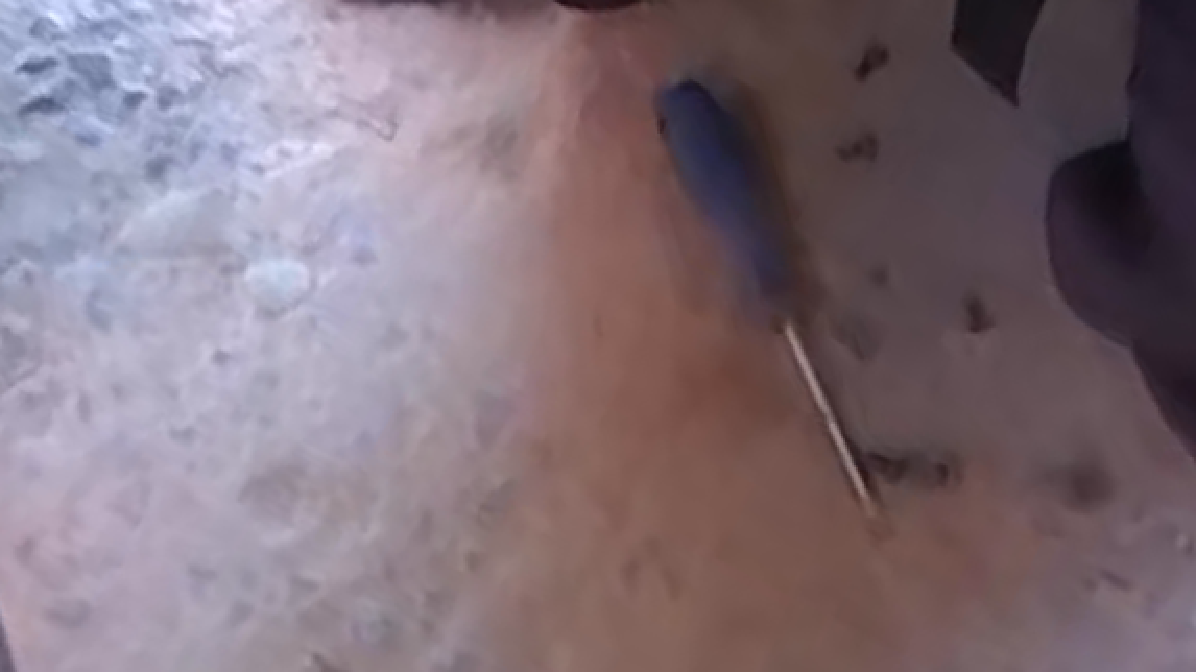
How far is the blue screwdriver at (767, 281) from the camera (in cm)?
58.0
